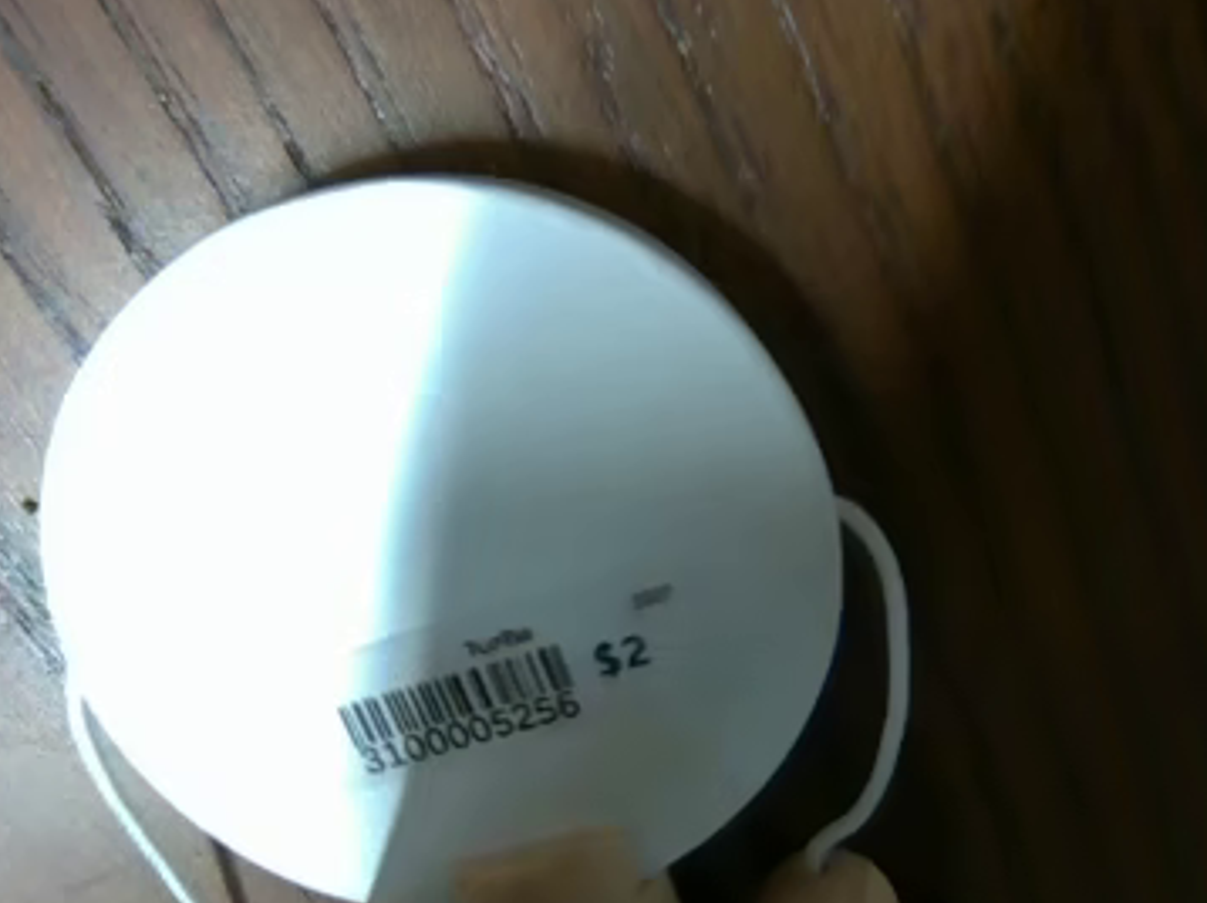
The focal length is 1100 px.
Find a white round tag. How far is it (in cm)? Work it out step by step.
Position in the image: (423, 540)
Endpoints: (56, 622), (820, 457)
Apparent size = √((820 − 56)² + (622 − 457)²) = 782 px
Physical size ≈ 5.0 cm
Depth = focal length × physical size ÷ apparent size = 1100 × 5.0 ÷ 782 = 7.0 cm
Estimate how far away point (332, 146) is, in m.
0.067
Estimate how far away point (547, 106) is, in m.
0.066
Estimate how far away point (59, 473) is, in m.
0.066
